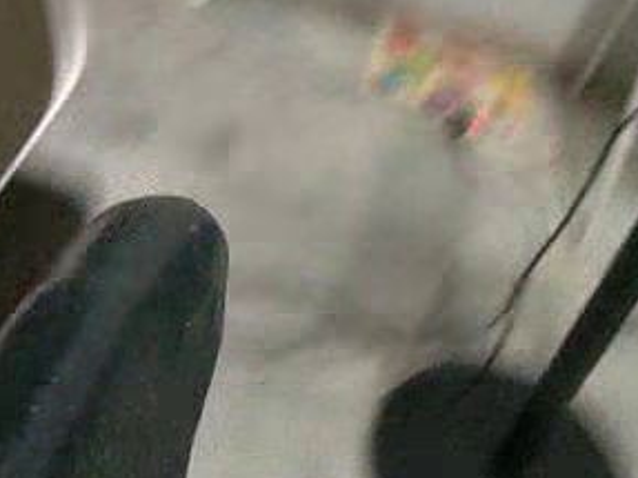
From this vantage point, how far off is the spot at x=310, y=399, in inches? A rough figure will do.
40 in
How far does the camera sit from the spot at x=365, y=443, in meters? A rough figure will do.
1.00 m
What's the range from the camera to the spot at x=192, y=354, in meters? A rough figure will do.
0.09 m
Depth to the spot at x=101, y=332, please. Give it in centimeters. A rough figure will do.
7 cm
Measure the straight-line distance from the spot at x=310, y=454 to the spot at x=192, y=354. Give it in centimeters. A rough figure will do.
91 cm
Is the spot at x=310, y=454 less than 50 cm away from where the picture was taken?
no
